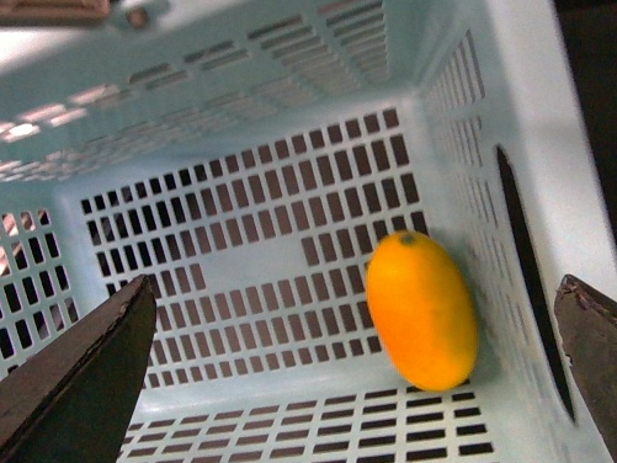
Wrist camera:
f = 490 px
To pick up the mango at (420, 307), how wide is it across? A rough figure will do.
=> about 66 millimeters
How far from the camera would you say the mango at (420, 307) is? A rough figure will do.
=> about 302 millimeters
Tell me how long the mango at (420, 307) is, end to end. A rough figure will do.
=> about 105 millimeters
